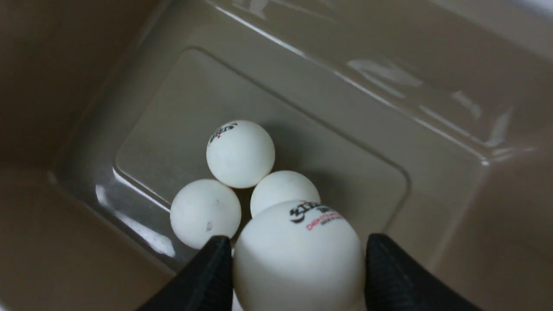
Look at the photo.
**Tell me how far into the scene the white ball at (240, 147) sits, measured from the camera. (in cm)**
20.6 centimeters

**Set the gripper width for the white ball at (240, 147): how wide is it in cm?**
3.7 centimeters

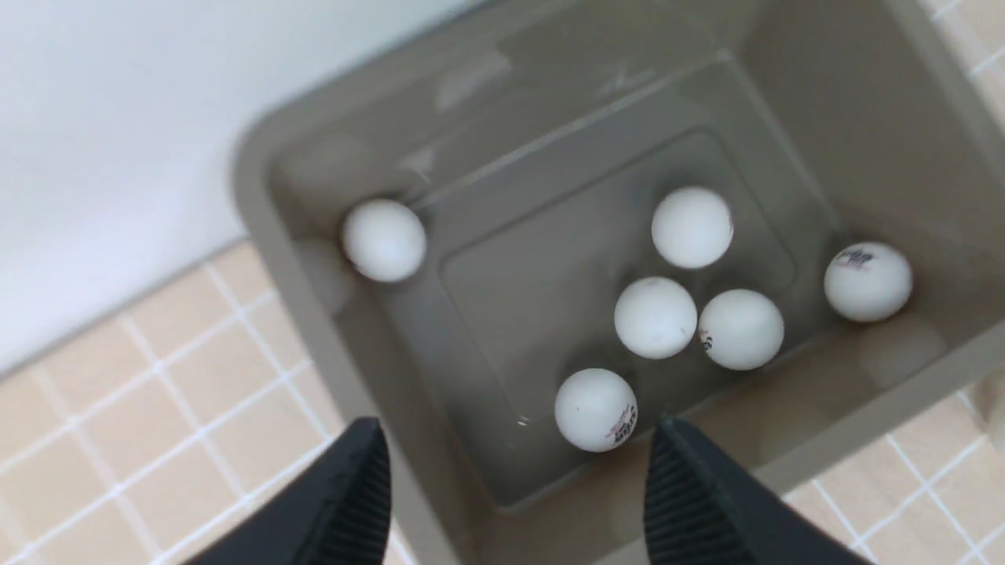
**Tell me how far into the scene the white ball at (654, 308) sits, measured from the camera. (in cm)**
33.7 centimeters

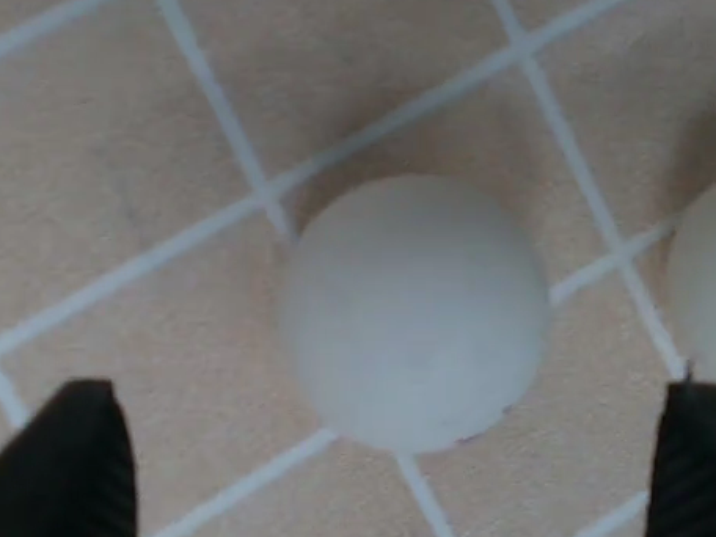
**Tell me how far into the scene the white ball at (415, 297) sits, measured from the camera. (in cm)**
18.7 centimeters

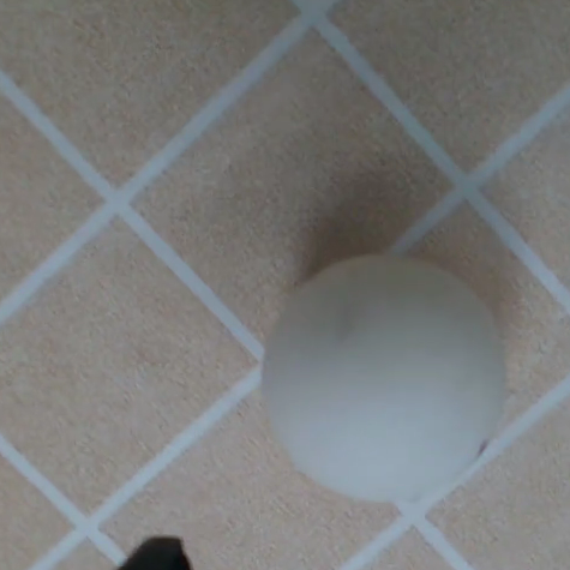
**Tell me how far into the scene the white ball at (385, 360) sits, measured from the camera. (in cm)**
15.5 centimeters

